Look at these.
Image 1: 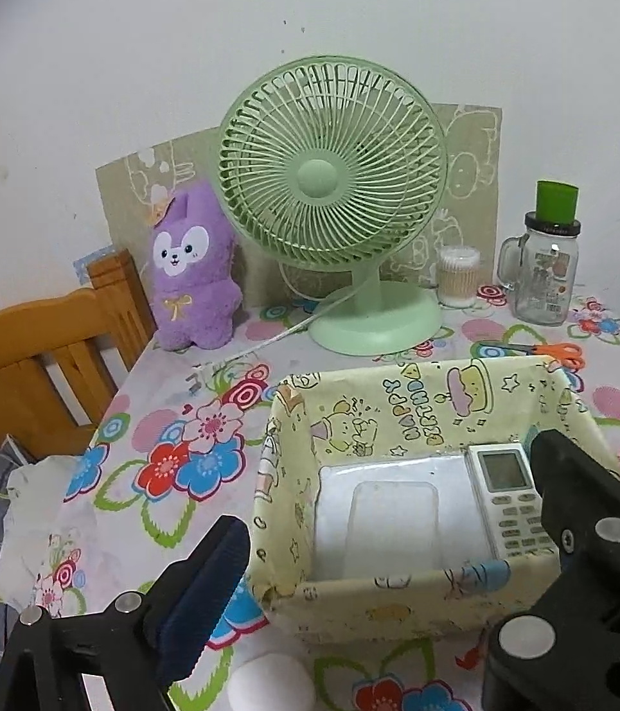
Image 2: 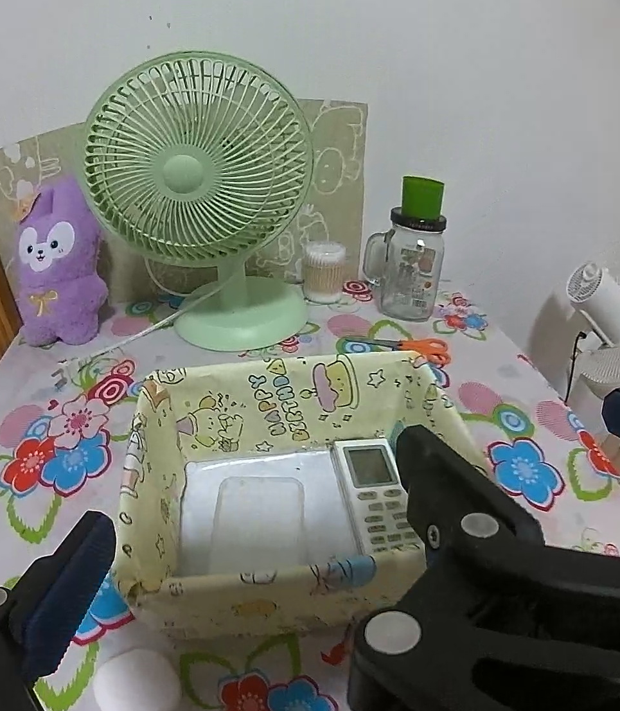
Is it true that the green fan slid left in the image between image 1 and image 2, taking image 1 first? Yes.
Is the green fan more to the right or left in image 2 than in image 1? Left.
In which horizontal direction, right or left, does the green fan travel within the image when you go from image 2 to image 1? Right.
